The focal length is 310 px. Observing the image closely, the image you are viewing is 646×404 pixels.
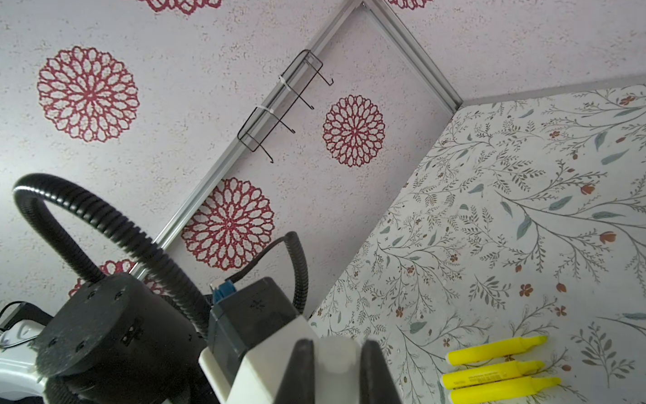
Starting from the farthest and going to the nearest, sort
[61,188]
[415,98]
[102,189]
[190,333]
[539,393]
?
[415,98], [102,189], [539,393], [190,333], [61,188]

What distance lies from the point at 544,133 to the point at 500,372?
36.9 cm

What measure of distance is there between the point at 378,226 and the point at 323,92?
0.33 meters

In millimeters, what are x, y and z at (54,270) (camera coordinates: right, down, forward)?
(-556, 130, 668)

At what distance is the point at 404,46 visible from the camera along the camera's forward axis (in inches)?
29.63

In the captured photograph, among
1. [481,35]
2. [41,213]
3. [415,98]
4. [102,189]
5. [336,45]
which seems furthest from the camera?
[415,98]

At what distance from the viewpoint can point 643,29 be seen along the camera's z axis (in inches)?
15.24

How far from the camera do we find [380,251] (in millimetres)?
684

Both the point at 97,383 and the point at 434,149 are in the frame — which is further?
the point at 434,149

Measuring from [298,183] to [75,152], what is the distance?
0.46m

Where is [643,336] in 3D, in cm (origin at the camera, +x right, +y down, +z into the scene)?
(29.7, 11.6, 27.2)

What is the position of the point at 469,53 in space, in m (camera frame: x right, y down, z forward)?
(0.329, -0.311, 0.652)

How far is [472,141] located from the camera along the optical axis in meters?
0.64

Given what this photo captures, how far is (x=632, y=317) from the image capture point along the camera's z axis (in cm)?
28.5

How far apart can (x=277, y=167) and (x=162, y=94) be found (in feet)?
0.92

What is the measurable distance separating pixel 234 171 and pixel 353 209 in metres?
0.32

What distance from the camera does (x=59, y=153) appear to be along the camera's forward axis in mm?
628

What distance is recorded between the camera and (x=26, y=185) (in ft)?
0.44

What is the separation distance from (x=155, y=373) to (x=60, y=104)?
0.67 metres

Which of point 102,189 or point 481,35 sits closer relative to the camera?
point 481,35

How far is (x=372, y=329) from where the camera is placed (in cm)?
56.1

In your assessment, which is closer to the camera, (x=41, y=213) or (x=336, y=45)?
(x=41, y=213)

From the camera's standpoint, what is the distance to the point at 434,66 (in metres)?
0.77
